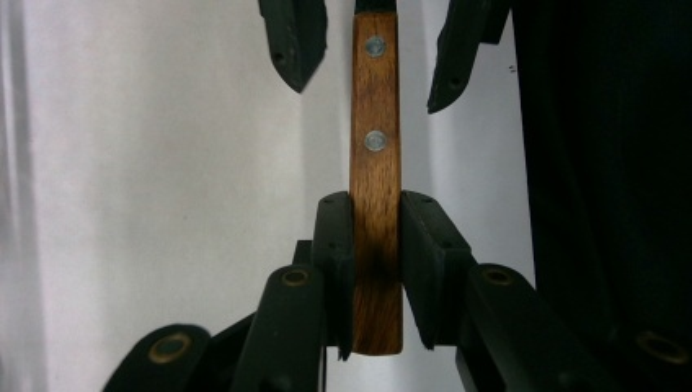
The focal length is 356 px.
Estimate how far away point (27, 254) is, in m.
0.159
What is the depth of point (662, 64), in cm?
16.1
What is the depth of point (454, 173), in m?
0.142
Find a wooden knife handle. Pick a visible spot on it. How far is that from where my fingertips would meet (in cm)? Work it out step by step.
Where the fingertips would meet: at (376, 219), depth ≈ 11.4 cm
Wooden knife handle: at (376, 164), depth ≈ 8.5 cm
Forward = object depth - fingertip depth = 8.5 - 11.4 = -2.9 cm
Right of the fingertips ≈ -0.2 cm
Down from the fingertips ≈ -1.5 cm
Total distance = √(forward² + right² + down²) = √((-2.9)² + (-0.2)² + (-1.5)²) = 3.3 cm
